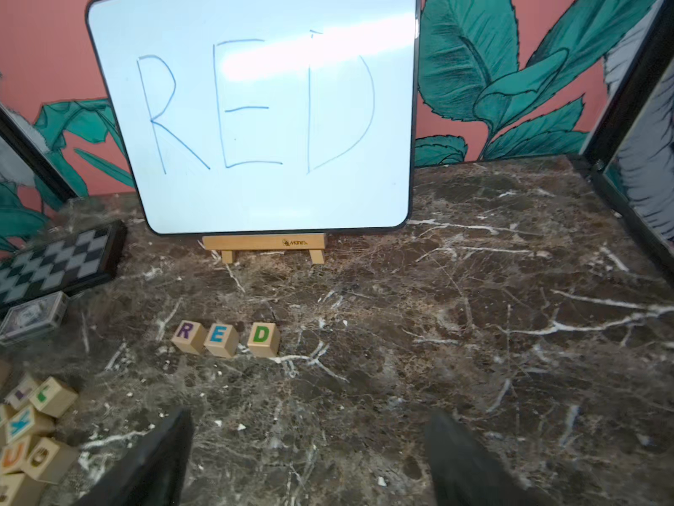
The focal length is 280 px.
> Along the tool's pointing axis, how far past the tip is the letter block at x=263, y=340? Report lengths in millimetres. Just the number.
210
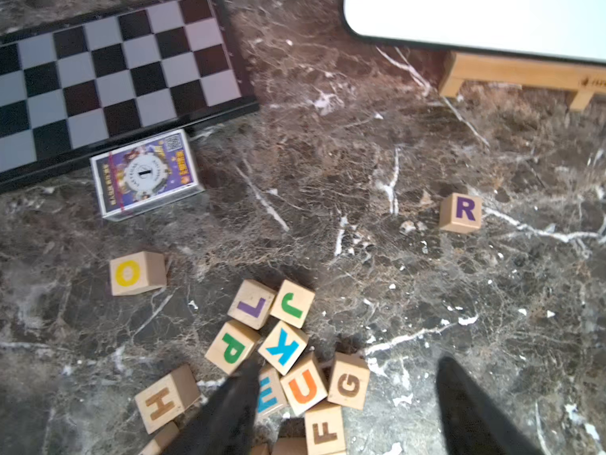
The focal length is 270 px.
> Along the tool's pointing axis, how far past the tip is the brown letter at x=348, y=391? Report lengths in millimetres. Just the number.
73
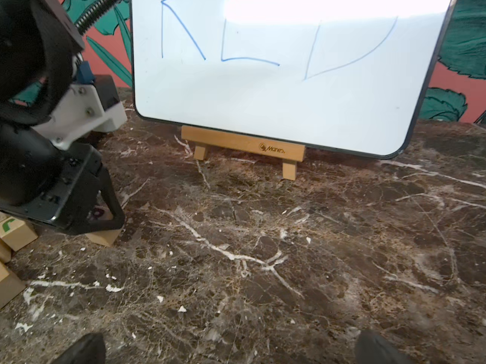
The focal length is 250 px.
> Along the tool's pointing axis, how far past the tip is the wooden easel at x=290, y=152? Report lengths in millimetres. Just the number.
281
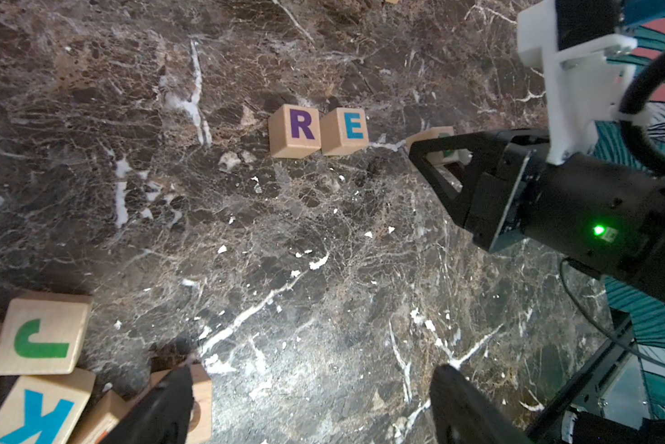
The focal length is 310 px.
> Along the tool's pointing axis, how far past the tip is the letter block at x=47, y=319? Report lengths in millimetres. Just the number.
40
